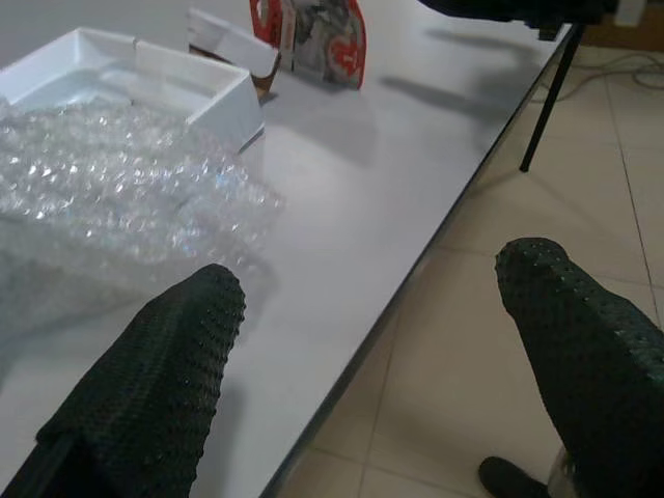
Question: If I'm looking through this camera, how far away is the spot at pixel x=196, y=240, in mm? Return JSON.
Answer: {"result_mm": 137}

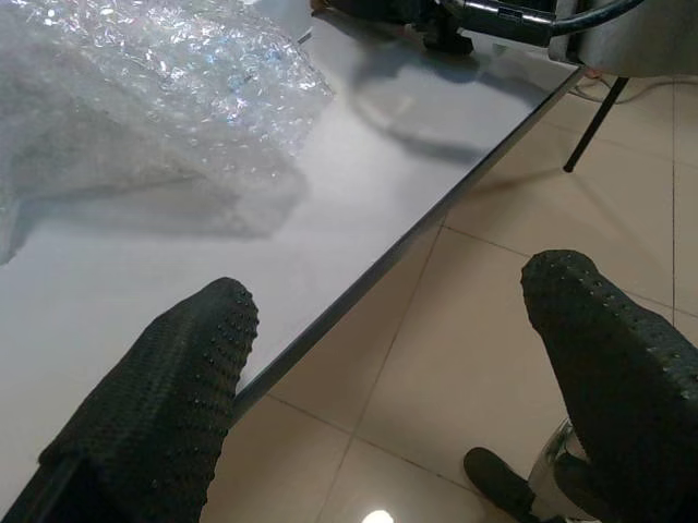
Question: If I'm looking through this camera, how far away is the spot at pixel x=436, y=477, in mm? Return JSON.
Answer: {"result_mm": 791}

